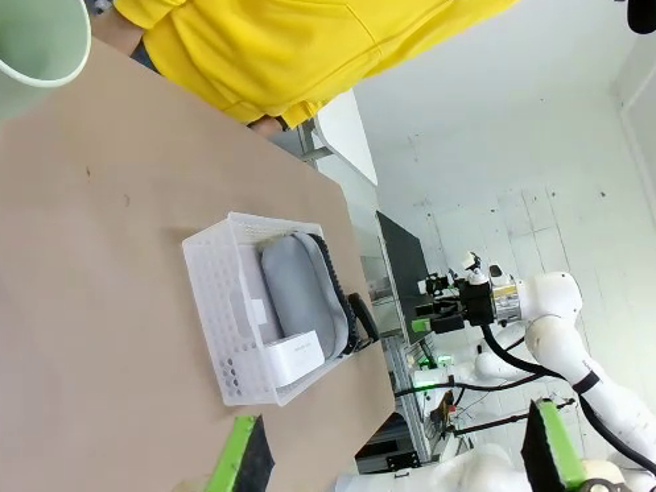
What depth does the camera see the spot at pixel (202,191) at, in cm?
60.2 cm
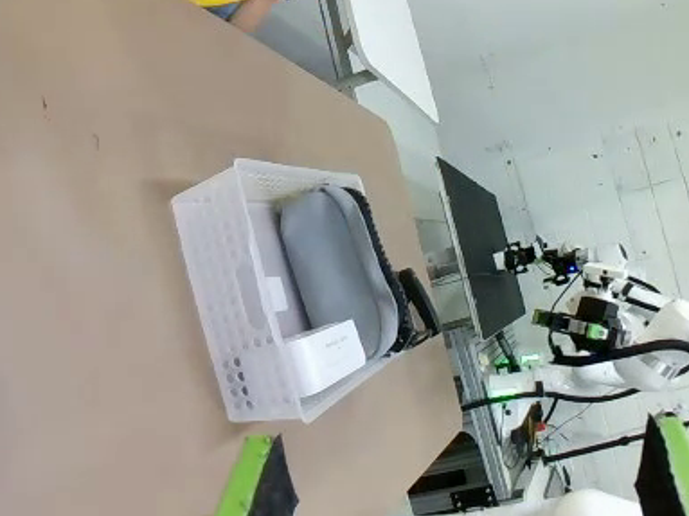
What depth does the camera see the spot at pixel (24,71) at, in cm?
40.2 cm
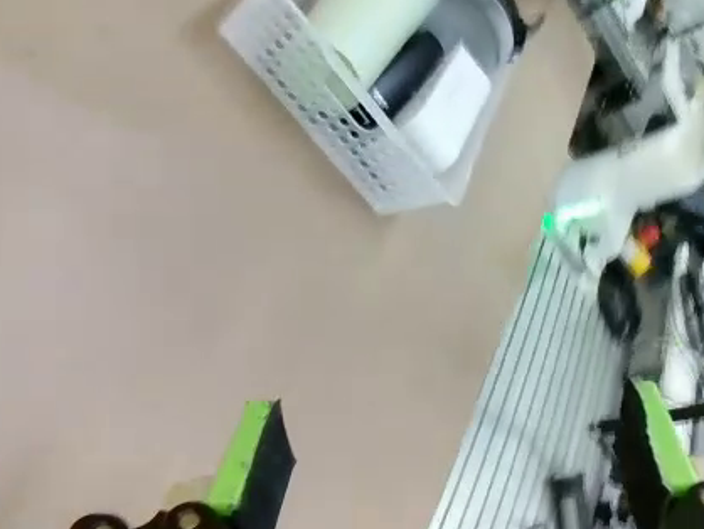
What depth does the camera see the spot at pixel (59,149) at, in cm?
31.5 cm
